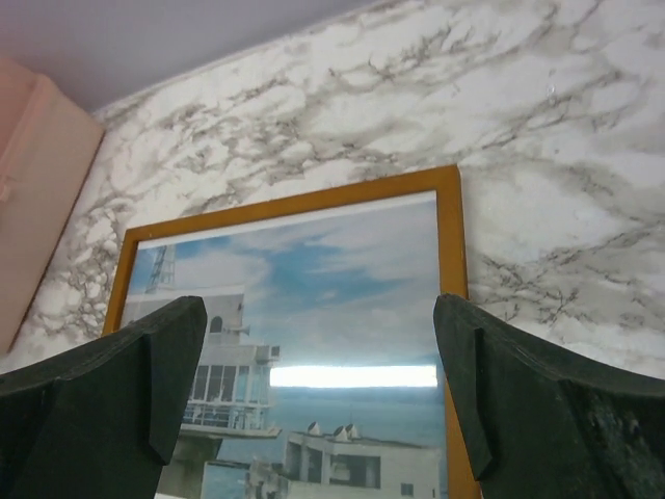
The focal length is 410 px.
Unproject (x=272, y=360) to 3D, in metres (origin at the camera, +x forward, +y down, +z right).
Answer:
(0.401, 0.107, -0.062)

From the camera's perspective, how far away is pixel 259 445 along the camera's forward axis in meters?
0.379

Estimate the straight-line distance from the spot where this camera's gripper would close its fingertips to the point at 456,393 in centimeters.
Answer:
5.5

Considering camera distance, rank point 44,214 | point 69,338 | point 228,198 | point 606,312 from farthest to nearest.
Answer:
point 44,214 > point 69,338 > point 228,198 > point 606,312

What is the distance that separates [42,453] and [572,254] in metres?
0.345

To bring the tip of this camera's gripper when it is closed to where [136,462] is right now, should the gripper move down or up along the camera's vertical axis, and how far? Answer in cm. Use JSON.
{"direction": "down", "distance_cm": 3.2}

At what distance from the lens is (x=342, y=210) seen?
0.415 m

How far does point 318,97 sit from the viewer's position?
49.9 centimetres

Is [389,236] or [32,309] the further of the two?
[32,309]

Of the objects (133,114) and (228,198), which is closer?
(228,198)

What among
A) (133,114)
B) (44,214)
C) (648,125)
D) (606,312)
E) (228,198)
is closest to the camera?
(606,312)

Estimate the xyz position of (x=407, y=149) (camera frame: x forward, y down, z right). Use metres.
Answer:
(0.418, -0.105, 0.074)

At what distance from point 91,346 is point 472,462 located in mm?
104

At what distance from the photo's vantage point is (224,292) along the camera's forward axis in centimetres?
45.7

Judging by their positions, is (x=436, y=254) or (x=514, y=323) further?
(x=436, y=254)

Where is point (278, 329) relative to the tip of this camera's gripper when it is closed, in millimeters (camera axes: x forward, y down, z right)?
(261, 58, -51)

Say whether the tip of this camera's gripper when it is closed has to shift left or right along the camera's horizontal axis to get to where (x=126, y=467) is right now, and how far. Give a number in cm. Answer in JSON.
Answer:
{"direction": "left", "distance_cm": 4.2}

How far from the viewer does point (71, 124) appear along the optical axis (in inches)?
25.07

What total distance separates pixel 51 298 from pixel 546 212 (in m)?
0.669

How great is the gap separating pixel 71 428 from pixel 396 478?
0.300 m

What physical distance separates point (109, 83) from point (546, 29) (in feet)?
2.191

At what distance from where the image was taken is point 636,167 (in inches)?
12.51

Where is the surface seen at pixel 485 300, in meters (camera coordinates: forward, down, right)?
(0.334, 0.040, 0.124)

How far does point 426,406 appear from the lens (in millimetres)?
323

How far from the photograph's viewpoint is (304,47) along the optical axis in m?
0.543

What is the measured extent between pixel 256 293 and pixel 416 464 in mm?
226

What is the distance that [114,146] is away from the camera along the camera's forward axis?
673 millimetres
